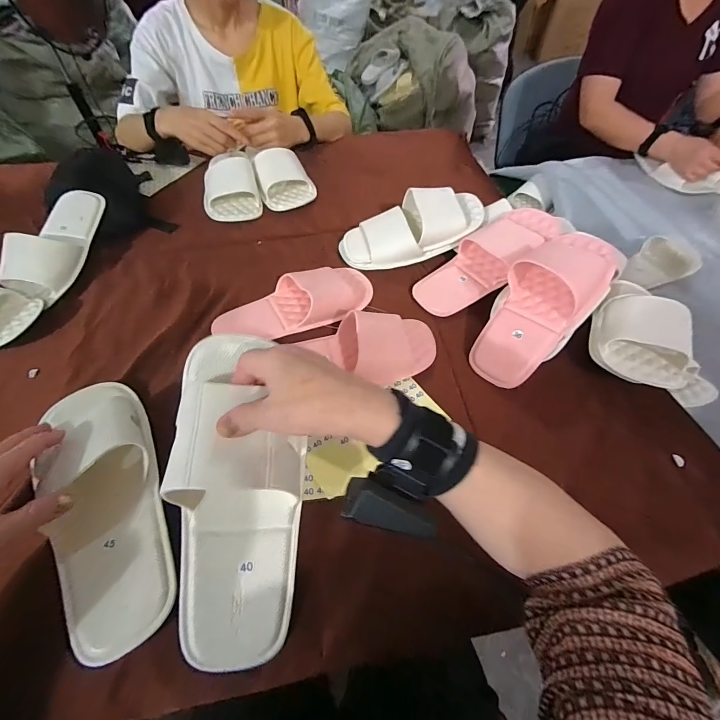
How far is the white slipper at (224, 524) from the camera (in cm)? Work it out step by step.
Edges: (245, 336), (215, 672)
Physical span parallel to the image plane ≈ 28.7 cm
Span in pixels = √((245 − 215)² + (672 − 336)²) = 337 px
Focal length ≈ 350 px
Distance from the camera = focal length × physical span / span in pixels = 350 × 28.7 / 337 = 29.8 cm
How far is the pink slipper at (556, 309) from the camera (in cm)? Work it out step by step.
Edges: (596, 237), (479, 375)
Physical span parallel to the image plane ≈ 23.1 cm
Span in pixels = √((596 − 479)² + (375 − 237)²) = 181 px
Distance from the camera = focal length × physical span / span in pixels = 350 × 23.1 / 181 = 44.7 cm
